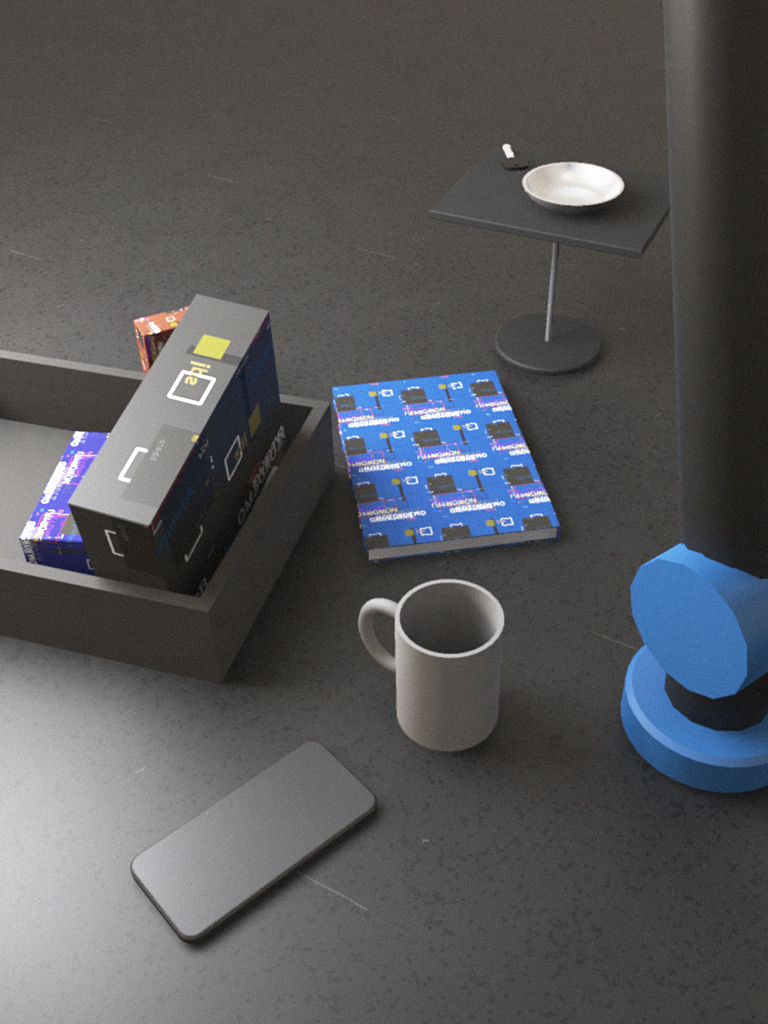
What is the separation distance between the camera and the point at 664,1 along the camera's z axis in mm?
550

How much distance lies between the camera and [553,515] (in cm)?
94.4

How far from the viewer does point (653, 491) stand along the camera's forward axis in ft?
3.241

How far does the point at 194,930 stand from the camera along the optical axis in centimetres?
67.4

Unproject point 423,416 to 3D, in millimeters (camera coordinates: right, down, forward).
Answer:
(37, -88, 1055)

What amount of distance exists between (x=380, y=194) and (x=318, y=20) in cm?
71.1

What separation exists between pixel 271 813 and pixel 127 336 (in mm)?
632

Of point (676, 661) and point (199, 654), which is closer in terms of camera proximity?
point (676, 661)

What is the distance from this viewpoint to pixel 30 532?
84.6 centimetres

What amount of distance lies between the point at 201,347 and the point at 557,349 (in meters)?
0.447

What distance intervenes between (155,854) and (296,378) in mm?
548

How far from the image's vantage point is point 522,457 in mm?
1004

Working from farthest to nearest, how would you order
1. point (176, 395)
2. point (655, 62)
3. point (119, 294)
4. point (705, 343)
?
point (655, 62)
point (119, 294)
point (176, 395)
point (705, 343)

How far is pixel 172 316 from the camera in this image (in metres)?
1.044

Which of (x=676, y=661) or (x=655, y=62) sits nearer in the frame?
(x=676, y=661)

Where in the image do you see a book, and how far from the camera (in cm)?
(440,467), 99.6 cm

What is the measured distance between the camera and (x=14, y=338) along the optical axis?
120.3 centimetres

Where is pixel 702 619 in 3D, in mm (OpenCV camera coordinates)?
(189, 64, 675)

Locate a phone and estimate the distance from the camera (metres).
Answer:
(251, 840), 0.720 metres
